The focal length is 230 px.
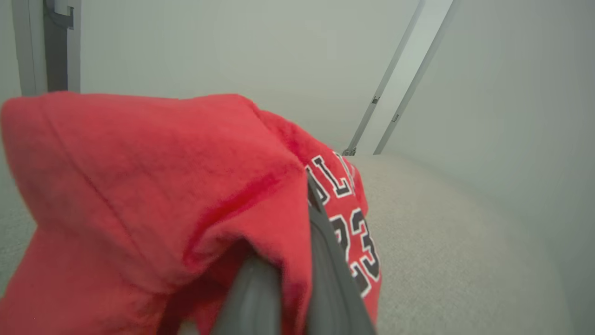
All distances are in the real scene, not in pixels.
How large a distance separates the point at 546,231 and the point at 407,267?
0.79 m

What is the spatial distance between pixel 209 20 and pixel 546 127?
1017 mm

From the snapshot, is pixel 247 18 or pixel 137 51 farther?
pixel 247 18

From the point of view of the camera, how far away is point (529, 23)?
2.218ft

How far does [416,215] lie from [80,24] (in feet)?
2.14

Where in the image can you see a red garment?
(140, 186)

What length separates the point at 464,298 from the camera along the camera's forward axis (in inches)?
10.37

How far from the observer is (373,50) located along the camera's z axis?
0.86 m

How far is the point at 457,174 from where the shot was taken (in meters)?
0.88

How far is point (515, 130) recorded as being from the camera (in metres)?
0.74

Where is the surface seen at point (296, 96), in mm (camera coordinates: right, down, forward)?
(3, -225, 739)

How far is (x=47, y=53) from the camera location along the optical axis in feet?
1.10

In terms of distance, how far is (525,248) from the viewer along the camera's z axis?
17.76 inches

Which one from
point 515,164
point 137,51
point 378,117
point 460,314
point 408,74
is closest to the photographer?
point 460,314

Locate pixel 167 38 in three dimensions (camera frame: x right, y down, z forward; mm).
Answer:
(-250, -248, 433)

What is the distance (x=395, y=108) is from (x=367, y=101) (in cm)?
14.4

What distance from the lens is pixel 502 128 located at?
2.508ft

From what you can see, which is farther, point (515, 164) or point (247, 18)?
point (515, 164)
